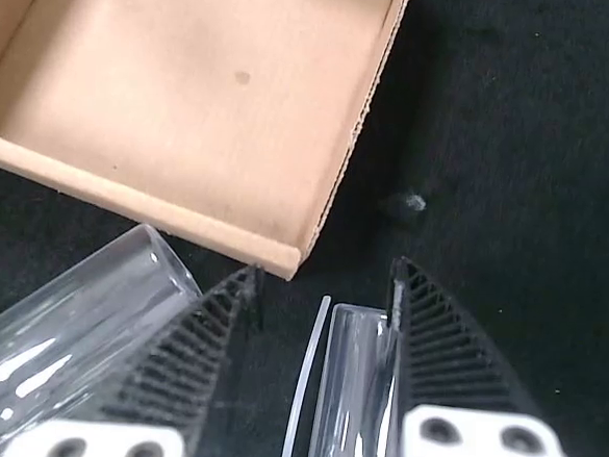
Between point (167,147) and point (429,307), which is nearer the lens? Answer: Point (429,307).
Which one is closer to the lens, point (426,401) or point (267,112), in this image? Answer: Point (426,401).
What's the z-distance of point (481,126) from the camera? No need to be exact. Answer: 211 millimetres.
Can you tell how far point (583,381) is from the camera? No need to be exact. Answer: 195 millimetres.
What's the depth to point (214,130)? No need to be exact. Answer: 204 millimetres.
